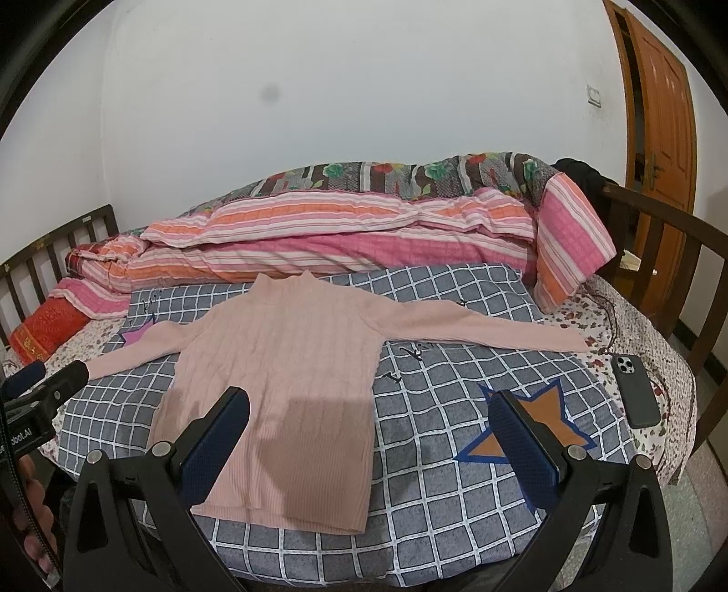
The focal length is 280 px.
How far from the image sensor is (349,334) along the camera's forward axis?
48.1cm

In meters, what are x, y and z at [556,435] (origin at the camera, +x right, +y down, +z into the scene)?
(0.235, 0.156, 0.270)

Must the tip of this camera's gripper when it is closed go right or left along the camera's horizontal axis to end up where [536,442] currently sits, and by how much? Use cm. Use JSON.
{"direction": "right", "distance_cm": 5.0}

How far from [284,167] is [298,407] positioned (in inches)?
28.78

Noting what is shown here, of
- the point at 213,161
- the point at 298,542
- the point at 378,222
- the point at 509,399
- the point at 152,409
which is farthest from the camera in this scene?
the point at 213,161

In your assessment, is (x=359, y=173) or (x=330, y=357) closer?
(x=330, y=357)

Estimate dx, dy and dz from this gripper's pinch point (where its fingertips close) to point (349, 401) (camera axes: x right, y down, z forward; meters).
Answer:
(-0.026, 0.079, 0.213)

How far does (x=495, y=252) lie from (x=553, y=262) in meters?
0.142

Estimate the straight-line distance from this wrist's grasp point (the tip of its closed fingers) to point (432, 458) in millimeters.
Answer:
204

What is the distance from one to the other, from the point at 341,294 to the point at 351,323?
0.300 ft

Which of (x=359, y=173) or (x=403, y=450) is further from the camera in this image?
(x=359, y=173)

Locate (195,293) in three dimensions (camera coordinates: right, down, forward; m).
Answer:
(-0.432, -0.043, 0.603)

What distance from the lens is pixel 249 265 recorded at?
62.8 cm

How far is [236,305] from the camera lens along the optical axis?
22.42 inches

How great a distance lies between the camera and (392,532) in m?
0.220

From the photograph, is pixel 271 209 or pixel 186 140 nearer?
pixel 271 209

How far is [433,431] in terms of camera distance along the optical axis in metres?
0.300

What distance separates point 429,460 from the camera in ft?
0.897

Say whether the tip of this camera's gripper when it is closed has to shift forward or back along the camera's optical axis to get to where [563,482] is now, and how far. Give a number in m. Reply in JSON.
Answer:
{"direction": "back", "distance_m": 0.078}

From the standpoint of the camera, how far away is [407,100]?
2.104ft

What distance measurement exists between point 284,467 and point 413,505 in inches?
5.76

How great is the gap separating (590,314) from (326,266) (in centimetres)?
60.9

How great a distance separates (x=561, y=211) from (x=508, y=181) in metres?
0.175

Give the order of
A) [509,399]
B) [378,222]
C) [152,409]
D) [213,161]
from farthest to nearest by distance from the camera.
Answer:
1. [213,161]
2. [378,222]
3. [152,409]
4. [509,399]

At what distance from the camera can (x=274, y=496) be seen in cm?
24.5

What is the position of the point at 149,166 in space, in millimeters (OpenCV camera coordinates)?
(-911, -595, 777)

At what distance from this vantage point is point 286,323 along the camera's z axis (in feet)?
1.685
